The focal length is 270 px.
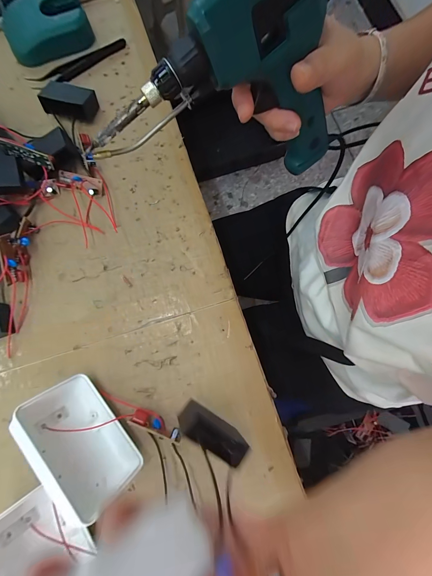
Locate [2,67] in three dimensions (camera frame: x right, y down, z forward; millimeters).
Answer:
(-239, -247, 297)

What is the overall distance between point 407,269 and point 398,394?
211 mm

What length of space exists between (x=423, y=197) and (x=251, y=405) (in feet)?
0.697

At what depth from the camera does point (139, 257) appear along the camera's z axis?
0.848ft

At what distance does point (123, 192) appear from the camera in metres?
0.274

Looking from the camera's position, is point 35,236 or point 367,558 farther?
point 35,236

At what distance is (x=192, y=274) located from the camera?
0.835 ft

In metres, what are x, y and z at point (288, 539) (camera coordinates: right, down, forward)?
(0.035, 0.122, 0.128)

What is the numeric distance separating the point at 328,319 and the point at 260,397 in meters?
0.146

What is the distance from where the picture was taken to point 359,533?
13.9cm

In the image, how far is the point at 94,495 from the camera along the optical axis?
193 mm

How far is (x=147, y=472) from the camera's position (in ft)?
0.704

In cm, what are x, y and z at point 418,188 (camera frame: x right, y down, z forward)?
(15.1, -7.4, 19.8)

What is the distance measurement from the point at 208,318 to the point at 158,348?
5.3 centimetres

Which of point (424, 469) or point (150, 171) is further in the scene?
point (150, 171)

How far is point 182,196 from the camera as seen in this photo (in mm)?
270

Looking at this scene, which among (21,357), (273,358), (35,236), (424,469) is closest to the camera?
(424,469)

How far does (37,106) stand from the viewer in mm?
287

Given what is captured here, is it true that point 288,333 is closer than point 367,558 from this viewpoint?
No

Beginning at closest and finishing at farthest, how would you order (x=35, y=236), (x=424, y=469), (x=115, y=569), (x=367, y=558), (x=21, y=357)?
1. (x=115, y=569)
2. (x=367, y=558)
3. (x=424, y=469)
4. (x=21, y=357)
5. (x=35, y=236)

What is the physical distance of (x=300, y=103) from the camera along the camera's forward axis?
22.4cm

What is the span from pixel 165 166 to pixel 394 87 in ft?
0.862

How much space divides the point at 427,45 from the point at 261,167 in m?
0.965
